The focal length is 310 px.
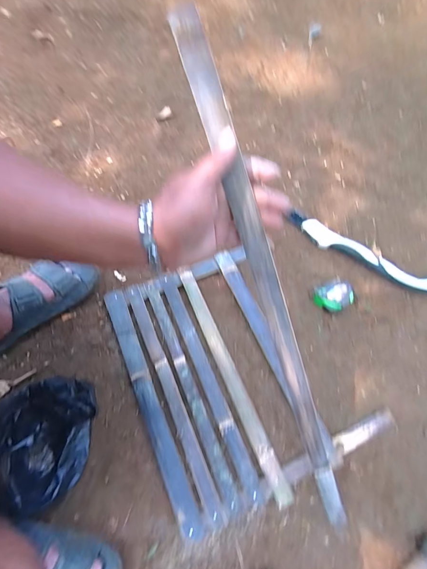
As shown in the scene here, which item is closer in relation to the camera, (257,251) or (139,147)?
(257,251)

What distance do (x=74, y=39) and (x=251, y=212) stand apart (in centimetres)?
136.4

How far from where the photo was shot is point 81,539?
48.7 cm

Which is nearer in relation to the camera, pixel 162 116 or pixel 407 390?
pixel 407 390

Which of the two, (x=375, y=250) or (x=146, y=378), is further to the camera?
(x=375, y=250)

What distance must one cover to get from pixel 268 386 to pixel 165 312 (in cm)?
25.7

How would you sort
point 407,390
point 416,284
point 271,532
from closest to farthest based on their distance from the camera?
point 271,532
point 407,390
point 416,284

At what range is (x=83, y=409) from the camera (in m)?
0.525

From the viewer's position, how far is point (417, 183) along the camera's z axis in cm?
83.5

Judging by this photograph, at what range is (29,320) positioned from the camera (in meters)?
0.610

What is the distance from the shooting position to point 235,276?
0.694 meters

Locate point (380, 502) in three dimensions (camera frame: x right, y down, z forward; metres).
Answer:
(0.290, 0.378, 0.524)

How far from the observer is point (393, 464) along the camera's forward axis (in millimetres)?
543

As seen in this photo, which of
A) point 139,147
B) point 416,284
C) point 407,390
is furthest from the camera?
point 139,147

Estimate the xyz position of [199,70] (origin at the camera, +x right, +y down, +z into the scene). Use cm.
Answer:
(-1.1, -18.6, 27.4)

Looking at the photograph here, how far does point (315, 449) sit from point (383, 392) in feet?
0.835

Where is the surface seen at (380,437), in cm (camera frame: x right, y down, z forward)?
(31.0, 28.4, 56.1)

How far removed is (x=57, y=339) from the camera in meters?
0.641

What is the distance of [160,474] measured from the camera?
53.7 cm

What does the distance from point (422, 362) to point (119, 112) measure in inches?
40.52

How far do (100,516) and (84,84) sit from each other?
116.9 cm

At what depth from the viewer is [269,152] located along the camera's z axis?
0.890 metres

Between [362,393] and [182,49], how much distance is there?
0.619 m
